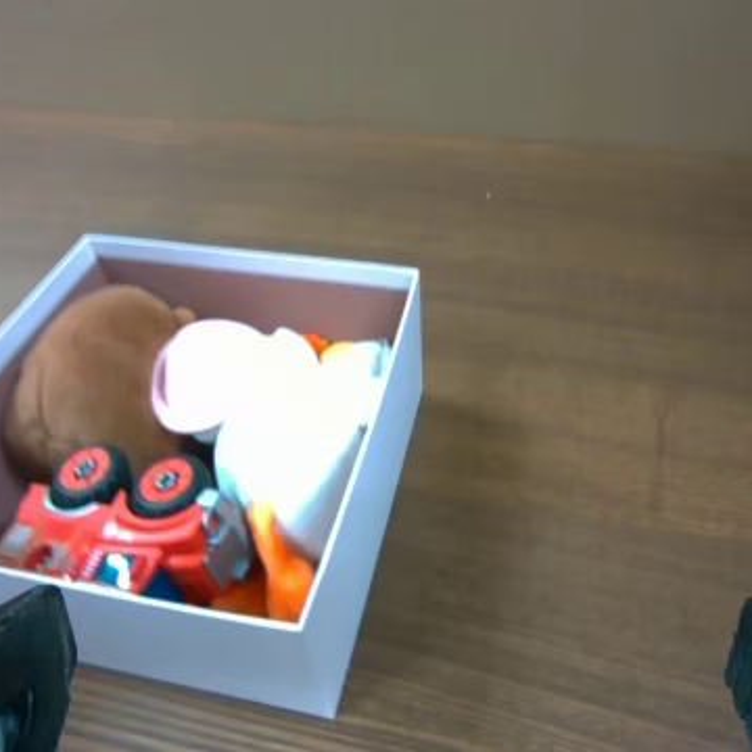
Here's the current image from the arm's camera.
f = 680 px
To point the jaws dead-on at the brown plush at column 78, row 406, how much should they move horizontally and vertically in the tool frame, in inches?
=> 6.1 in to the left and 2.8 in down.
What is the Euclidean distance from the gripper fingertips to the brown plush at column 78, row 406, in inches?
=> Roughly 10.5 in.
